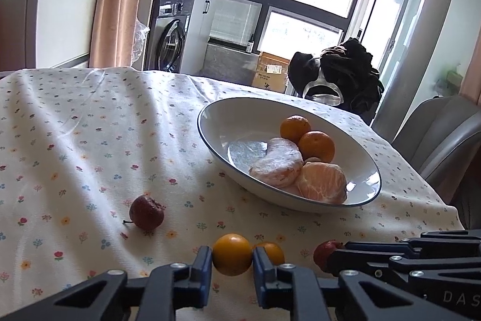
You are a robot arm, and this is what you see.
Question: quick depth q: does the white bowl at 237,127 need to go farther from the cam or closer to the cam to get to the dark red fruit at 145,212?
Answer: closer

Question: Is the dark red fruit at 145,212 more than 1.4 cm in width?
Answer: yes

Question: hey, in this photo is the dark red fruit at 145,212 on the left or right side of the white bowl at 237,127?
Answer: left

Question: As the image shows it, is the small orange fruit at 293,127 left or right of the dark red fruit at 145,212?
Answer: right

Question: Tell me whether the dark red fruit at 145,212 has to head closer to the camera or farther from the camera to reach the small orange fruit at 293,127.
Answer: farther

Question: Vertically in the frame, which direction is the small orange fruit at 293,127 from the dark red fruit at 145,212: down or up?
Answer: up

